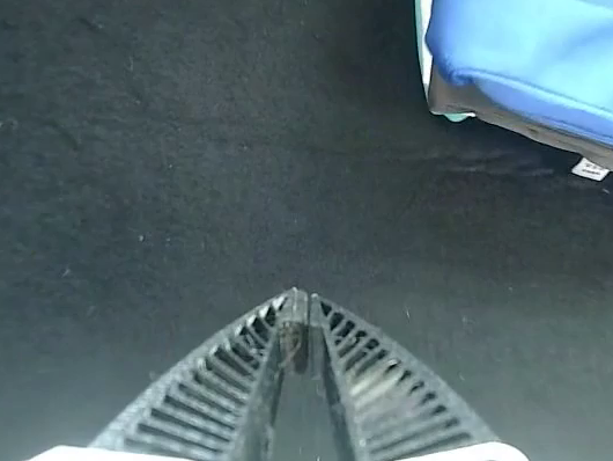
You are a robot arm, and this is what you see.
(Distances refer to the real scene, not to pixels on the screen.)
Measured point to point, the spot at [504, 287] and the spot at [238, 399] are 18.6 cm apart.
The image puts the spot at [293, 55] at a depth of 26.9 cm.
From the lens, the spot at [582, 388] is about 23.8 cm away.
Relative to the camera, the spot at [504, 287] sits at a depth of 24.7 cm.
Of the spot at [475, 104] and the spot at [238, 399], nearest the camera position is the spot at [238, 399].
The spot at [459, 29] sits 22.3 cm from the camera.
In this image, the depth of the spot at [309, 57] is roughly 26.9 cm.
